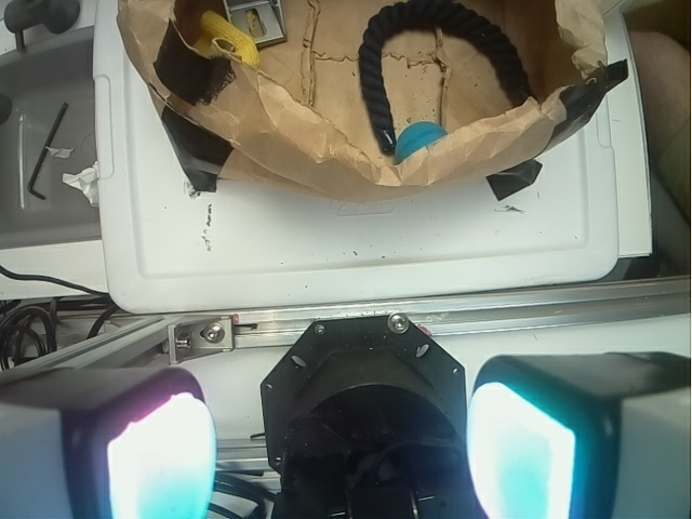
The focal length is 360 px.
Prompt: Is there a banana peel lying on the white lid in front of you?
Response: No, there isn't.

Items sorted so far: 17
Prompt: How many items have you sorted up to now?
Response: I have sorted 17 items so far.

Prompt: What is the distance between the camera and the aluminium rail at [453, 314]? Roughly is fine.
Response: approximately 11 inches

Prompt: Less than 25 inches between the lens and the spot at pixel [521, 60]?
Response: yes

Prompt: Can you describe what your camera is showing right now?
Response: A brown paper bag with a black rope loop, a blue rounded object and a yellow item inside sits on a white plastic lid, with metal rails and a black bracket below and two glowing gripper fingers at the bottom edges.

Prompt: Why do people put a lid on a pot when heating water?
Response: A lid keeps the heat in, so the water boils faster.

